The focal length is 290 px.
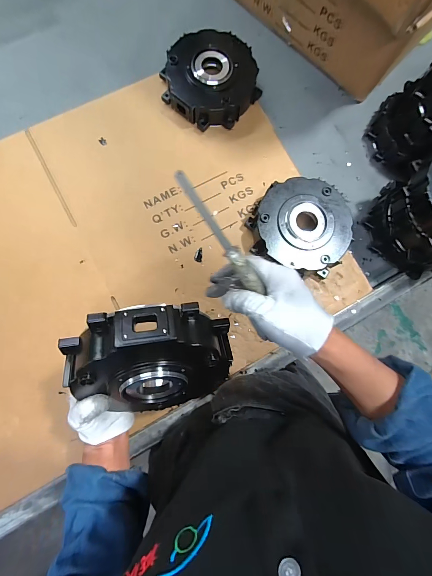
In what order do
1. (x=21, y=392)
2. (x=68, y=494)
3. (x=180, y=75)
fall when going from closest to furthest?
(x=68, y=494)
(x=21, y=392)
(x=180, y=75)

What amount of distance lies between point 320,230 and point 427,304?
133.3cm

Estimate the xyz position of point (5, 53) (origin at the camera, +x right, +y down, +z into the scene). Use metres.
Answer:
(-0.426, -0.475, 0.588)

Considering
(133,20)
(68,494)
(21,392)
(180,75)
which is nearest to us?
(68,494)

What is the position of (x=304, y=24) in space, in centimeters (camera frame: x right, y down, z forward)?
(17.2, -51.3, 56.6)

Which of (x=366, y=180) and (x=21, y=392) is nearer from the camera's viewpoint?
(x=21, y=392)

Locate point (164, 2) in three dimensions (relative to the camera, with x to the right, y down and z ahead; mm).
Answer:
(-110, -608, 619)

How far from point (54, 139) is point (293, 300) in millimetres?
560

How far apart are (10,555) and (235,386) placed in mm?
1366

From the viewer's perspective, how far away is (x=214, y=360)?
31.0cm

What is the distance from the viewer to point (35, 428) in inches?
18.77

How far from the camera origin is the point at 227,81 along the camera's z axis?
0.542m

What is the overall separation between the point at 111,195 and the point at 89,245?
0.339ft

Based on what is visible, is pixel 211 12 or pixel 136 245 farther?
pixel 211 12

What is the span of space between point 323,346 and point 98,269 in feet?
1.355

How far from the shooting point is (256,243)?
1.733 ft

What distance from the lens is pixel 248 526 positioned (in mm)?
186

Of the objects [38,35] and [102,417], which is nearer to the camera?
[102,417]

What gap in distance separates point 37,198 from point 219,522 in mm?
574

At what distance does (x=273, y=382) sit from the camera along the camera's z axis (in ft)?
1.481

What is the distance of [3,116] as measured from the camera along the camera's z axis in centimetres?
58.9

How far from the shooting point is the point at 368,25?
19.11 inches

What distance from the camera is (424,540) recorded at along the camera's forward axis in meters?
0.171
